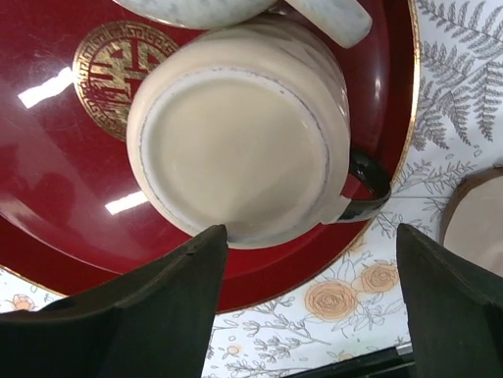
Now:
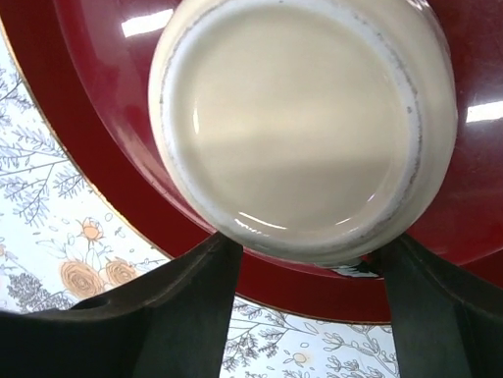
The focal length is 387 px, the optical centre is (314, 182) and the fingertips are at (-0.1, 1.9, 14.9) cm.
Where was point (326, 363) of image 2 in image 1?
[255, 347]
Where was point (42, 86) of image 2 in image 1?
out of view
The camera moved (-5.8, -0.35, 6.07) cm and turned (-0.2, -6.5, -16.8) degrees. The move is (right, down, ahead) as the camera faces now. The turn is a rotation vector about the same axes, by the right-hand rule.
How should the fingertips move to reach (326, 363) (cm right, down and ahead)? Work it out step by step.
In image 1: (255, 347)
Lens distortion: small
With the camera's turn undone = (255, 347) rotated by (0.2, 6.5, 16.8) degrees = (255, 325)
Parallax in x = 255 − 326 = -71 px
Pixels from centre = 255 − 314 = -59 px
Depth = (focal length × move right − pixels from centre × move ahead) ÷ parallax = (387 × (-5.8) − (-59) × 6.07) ÷ (-71) = (-2244.6 − (-358.13)) ÷ (-71) = -1886.47 ÷ (-71) = 26.6 cm
Right of the camera = (x − centre x) × depth ÷ focal length = (326 − 314) × 26.6 ÷ 387 = 0.8 cm
Down from the camera = (y − centre y) × depth ÷ focal length = (363 − 182) × 26.6 ÷ 387 = 12.4 cm
Offset = (right, down, depth) − fingertips = (0.8, 12.4, 26.6) − (-0.1, 1.9, 14.9) = (0.9, 10.5, 11.7) cm
Would the fingertips close on that exact spot? no
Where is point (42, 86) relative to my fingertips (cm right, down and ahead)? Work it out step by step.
In image 1: out of view, so can't triangulate
Estimated depth ≈ 19.4 cm
Right of the camera ≈ -13.8 cm
Down from the camera ≈ -4.8 cm
Offset = (right, down, depth) − fingertips = (-13.8, -4.8, 19.4) − (-0.1, 1.9, 14.9) = (-13.7, -6.7, 4.5) cm
Would the fingertips close on that exact spot? no
